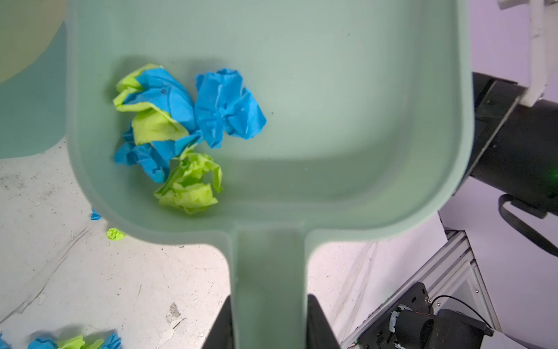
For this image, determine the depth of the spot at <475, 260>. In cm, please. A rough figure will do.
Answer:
~62 cm
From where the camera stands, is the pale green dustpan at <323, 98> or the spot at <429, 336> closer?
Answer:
The pale green dustpan at <323, 98>
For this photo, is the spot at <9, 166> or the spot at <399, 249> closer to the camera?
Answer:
The spot at <9, 166>
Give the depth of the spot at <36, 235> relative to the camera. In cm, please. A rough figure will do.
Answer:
~25 cm
